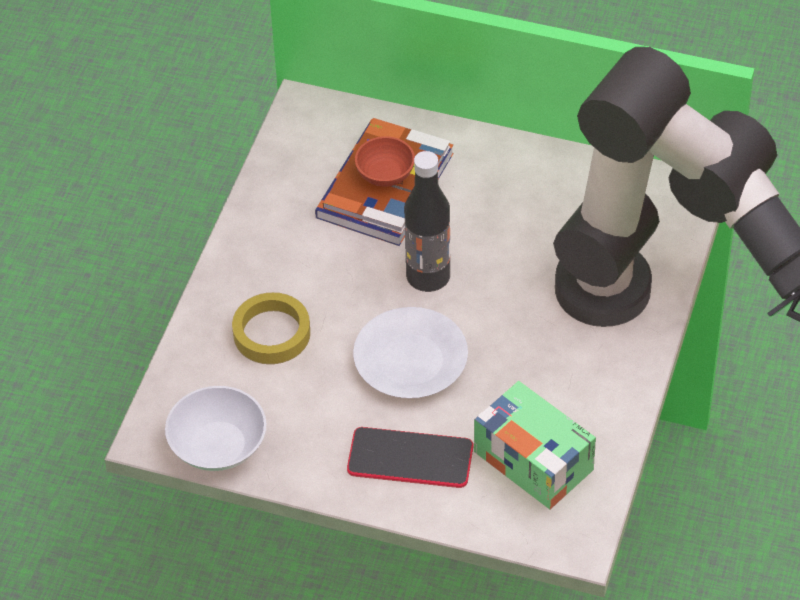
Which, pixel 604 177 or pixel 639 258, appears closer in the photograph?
pixel 604 177

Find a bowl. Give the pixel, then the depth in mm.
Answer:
(384, 161), 3460 mm

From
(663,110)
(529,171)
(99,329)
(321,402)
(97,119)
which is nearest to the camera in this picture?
(663,110)

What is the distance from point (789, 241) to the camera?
3112 mm

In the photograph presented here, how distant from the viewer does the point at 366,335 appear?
10.806 feet

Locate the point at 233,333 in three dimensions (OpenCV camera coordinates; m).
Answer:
(-0.219, 0.044, 3.296)

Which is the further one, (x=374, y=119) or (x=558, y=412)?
(x=374, y=119)

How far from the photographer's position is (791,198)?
4.240 meters

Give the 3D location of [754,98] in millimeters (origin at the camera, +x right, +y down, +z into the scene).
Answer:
(620, -352, 4386)

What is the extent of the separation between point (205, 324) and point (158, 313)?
0.793 meters

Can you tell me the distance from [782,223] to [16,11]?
1.906 m

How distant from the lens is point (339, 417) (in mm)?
3233

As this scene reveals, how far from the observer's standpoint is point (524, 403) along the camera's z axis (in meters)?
3.150

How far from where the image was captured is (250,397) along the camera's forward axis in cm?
320.4

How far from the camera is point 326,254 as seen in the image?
11.168 feet

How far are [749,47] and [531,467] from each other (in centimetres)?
157.9

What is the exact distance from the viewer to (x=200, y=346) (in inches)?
130.31

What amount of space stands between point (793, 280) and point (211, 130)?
1.515m
